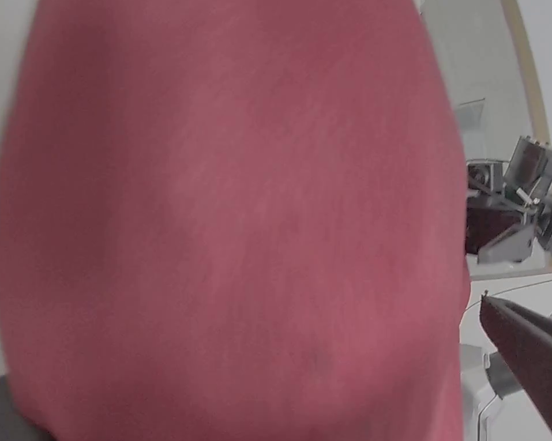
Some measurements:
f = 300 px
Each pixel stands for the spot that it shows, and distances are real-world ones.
[INFO] est. distance the spot at x=506, y=30 to the spot at x=513, y=325: 1.102 metres.
[INFO] the spot at x=542, y=99 range from camera: 0.739 metres.
[INFO] distance from camera to the spot at x=543, y=224: 0.272 metres.
[INFO] the spot at x=469, y=79 vs the spot at x=513, y=325 farther: The spot at x=469, y=79.
[INFO] range to the spot at x=506, y=30: 0.657 metres.
[INFO] camera depth of the spot at x=484, y=222: 0.229 metres.
[INFO] viewer distance to the spot at x=545, y=340: 0.052 metres.
